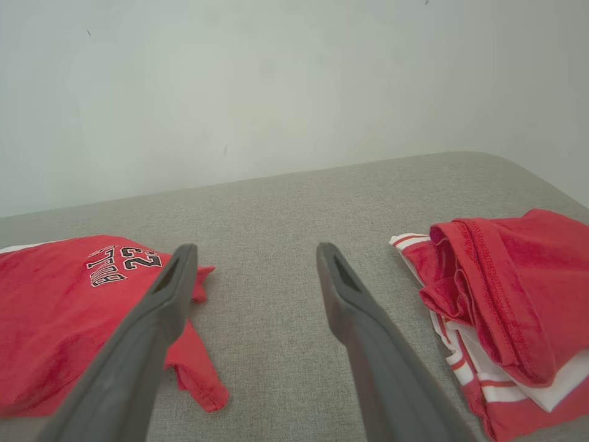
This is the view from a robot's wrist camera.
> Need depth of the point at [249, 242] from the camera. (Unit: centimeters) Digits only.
31.7
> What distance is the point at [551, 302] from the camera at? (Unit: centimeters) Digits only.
19.4
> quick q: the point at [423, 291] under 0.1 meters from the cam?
no
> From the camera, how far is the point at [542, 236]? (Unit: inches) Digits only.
9.1
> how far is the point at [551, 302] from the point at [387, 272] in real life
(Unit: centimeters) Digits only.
10.9
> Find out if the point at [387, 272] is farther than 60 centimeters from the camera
no
